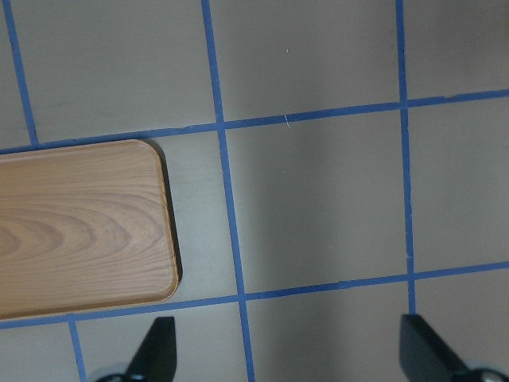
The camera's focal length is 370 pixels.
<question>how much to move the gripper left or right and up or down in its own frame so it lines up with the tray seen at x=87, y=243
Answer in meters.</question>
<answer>You'd move 0.241 m left and 0.047 m down.</answer>
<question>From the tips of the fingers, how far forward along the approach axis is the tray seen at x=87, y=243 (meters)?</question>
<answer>About 0.335 m.</answer>
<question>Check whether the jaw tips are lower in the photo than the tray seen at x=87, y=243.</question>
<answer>Yes.</answer>
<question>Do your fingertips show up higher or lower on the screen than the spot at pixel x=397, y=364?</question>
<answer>The fingertips are higher in the frame.</answer>
